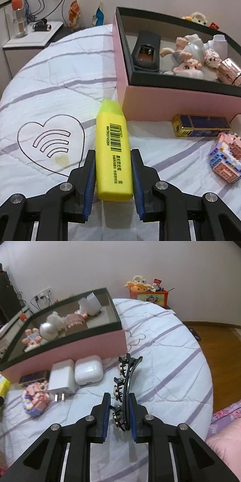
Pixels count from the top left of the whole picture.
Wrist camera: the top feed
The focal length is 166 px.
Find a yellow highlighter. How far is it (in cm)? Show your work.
Position in the image: (114, 148)
Endpoints: (95, 151), (130, 149)
Apparent size = √((130 - 95)² + (151 - 149)²) = 35 px
Physical size ≈ 2.4 cm
Distance = focal length · physical size / apparent size = 166 · 2.4 / 35 = 11.4 cm
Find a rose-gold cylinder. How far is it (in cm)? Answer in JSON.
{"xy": [234, 71], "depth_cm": 20.6}
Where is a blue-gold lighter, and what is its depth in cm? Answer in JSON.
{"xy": [201, 125], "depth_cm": 16.3}
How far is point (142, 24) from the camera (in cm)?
30.7
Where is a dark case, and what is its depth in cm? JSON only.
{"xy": [146, 51], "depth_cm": 24.9}
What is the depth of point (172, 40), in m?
0.324
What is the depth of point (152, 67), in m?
0.218
